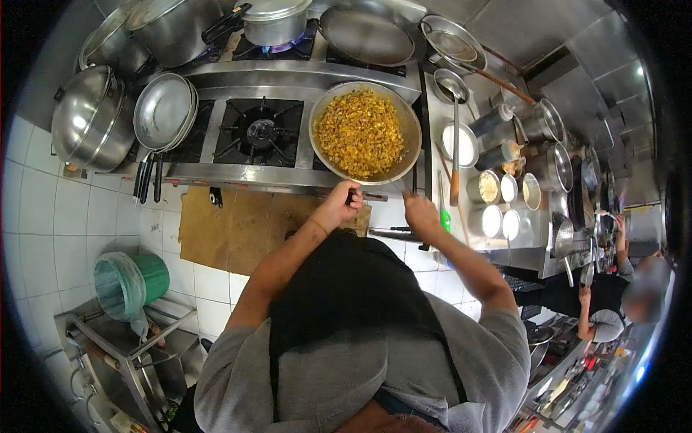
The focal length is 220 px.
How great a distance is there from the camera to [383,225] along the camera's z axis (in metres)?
1.401

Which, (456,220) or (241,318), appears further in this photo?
(456,220)

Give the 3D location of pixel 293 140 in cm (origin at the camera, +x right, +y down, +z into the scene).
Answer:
(-16.7, -23.1, 71.7)

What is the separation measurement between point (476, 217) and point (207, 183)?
102.1 cm

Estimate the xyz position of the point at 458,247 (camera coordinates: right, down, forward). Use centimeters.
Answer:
(24.7, 8.4, 42.7)

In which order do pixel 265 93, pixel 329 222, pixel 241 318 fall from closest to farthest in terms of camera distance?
pixel 241 318
pixel 329 222
pixel 265 93

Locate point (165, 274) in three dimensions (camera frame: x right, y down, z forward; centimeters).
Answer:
(-119.6, 44.5, 109.7)

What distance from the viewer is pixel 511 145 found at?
541mm

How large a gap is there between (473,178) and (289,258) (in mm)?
685

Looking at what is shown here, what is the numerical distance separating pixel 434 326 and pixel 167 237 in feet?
5.067

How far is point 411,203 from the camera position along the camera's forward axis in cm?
50.8

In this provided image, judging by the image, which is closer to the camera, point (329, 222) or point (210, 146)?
point (329, 222)

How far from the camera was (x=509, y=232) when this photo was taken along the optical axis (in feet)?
2.079

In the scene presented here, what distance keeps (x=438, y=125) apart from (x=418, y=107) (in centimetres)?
10.7

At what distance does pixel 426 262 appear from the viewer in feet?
4.820

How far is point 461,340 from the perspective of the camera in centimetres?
20.9

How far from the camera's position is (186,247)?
115.2 centimetres

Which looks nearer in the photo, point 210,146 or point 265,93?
point 210,146

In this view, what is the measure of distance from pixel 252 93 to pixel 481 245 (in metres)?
1.012

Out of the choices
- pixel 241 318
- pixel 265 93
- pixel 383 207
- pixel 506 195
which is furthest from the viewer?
pixel 383 207

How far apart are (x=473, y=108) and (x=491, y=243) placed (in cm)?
55.4

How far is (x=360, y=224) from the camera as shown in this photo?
1.388 metres

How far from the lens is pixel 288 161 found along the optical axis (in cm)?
70.9
